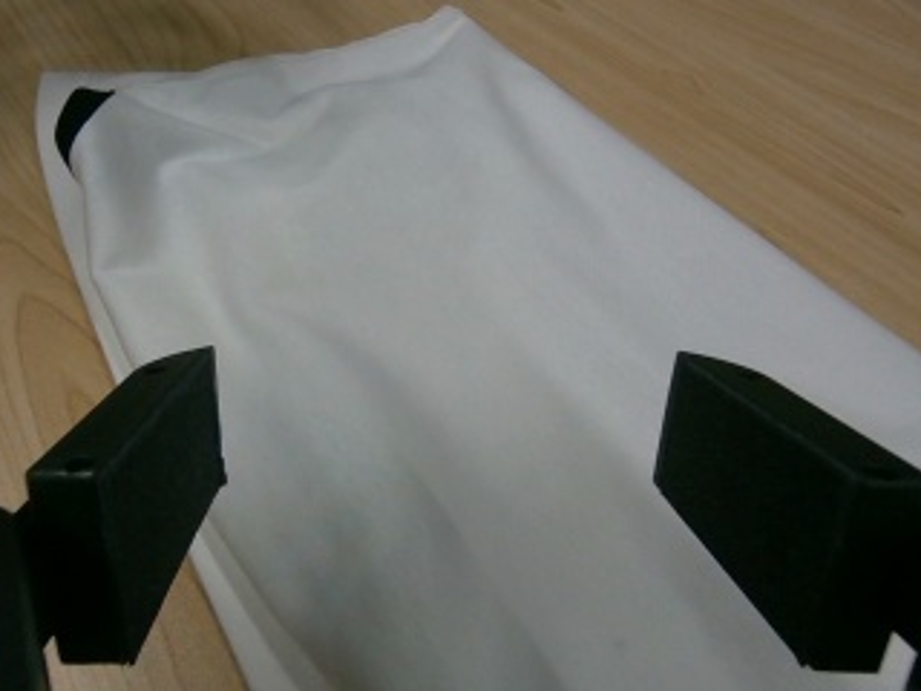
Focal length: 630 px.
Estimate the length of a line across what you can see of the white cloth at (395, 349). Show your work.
Real size: about 24.0 cm
Endpoints: (107, 349), (910, 349)
Size in pixels = 910 - 107 = 803 px
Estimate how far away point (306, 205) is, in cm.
20.8
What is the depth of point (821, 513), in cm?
6.8
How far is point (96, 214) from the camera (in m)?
0.196
